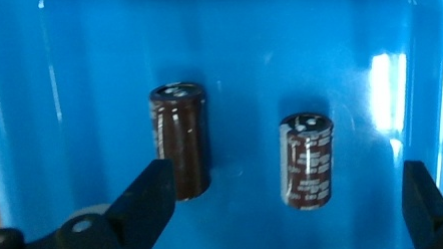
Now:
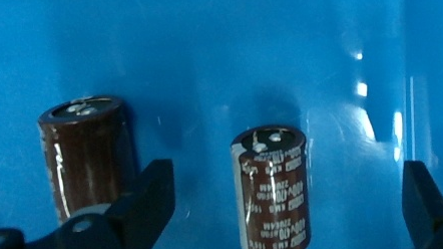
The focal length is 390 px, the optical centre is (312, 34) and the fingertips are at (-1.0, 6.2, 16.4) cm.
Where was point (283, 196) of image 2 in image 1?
[315, 162]
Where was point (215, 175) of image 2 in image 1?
[266, 145]
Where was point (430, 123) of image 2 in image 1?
[422, 122]
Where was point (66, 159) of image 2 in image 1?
[166, 125]
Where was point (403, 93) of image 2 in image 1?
[404, 97]
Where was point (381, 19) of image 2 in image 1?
[393, 42]
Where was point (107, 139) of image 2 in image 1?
[194, 114]
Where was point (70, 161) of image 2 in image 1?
[168, 127]
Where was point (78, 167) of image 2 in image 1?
[174, 132]
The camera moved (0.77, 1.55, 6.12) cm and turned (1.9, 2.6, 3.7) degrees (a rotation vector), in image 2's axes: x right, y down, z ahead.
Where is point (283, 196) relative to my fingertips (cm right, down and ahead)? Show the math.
Same point in image 1: (315, 162)
Lens distortion: small
Corrected for the turn = (315, 162) rotated by (-1.9, -2.6, -3.7) degrees = (306, 177)
Parallax in x = 306 - 283 = 23 px
Pixels from centre = 306 - 312 = -6 px
Depth = (focal length · move right - pixels from centre · move ahead) / parallax = (390 · 0.77 - (-6) · 6.12) / 23 = (300.3 - (-36.72)) / 23 = 337.02 / 23 = 14.7 cm
Right of the camera = (x - centre x) · depth / focal length = (283 - 312) · 14.7 / 390 = -1.1 cm
Down from the camera = (y - centre y) · depth / focal length = (196 - 34) · 14.7 / 390 = 6.1 cm
Offset = (right, down, depth) - fingertips = (-1.1, 6.1, 14.7) - (-1.0, 6.2, 16.4) = (-0.1, -0.1, -1.7) cm
Between the fingers? yes
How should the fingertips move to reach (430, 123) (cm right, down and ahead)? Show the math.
Same point in image 1: (422, 122)
Lens distortion: small
Corrected for the turn = (422, 122) rotated by (-1.9, -2.6, -3.7) degrees = (410, 128)
Parallax in x = 410 - 430 = -20 px
Pixels from centre = 410 - 312 = 98 px
Depth = (focal length · move right - pixels from centre · move ahead) / parallax = (390 · 0.77 - 98 · 6.12) / (-20) = (300.3 - 599.76) / (-20) = -299.46 / (-20) = 15.0 cm
Right of the camera = (x - centre x) · depth / focal length = (430 - 312) · 15.0 / 390 = 4.5 cm
Down from the camera = (y - centre y) · depth / focal length = (123 - 34) · 15.0 / 390 = 3.4 cm
Offset = (right, down, depth) - fingertips = (4.5, 3.4, 15.0) - (-1.0, 6.2, 16.4) = (5.5, -2.8, -1.4) cm
Between the fingers? no
